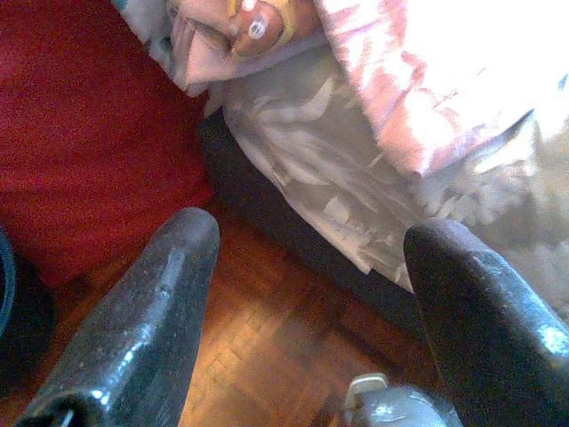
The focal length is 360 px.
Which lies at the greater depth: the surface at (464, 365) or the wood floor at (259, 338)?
The wood floor at (259, 338).
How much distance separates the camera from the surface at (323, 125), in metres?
Roughly 0.387 m.
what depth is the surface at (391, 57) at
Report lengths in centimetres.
Roughly 29.7 cm.
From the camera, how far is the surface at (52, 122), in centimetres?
Roughly 47.0 cm.
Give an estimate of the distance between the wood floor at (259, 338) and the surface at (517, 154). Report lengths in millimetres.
Roughly 478 mm.
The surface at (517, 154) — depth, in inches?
Roughly 11.3 in.
